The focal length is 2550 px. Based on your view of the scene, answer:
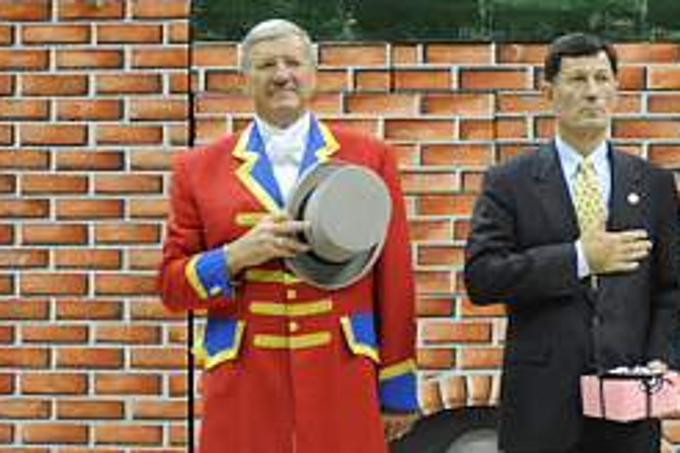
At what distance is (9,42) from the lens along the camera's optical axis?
320 inches

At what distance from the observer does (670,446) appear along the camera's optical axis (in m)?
7.95

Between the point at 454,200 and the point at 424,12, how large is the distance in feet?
1.97

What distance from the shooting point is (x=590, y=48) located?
6.23 m

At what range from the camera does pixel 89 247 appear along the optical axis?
8.08 metres

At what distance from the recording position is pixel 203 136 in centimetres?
807

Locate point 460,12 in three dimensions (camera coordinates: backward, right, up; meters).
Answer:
(-8.04, 0.38, 0.67)

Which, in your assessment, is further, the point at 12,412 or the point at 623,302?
the point at 12,412

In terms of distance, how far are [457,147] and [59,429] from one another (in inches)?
60.7

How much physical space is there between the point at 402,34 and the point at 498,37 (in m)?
0.30

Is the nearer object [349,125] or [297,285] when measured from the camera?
[297,285]

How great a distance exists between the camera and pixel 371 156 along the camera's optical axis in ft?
20.8

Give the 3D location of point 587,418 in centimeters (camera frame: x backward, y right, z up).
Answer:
(-616, 60, -46)

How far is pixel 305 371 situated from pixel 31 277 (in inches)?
84.3

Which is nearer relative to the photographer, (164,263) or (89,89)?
(164,263)

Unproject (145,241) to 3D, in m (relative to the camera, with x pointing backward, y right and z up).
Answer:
(-8.06, -0.61, -0.05)

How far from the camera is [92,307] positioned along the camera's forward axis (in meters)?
8.08

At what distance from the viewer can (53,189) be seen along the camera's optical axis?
26.5ft

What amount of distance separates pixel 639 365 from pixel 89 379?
2427 mm

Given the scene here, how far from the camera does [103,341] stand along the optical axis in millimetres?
8073

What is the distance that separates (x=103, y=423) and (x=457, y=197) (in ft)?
4.35
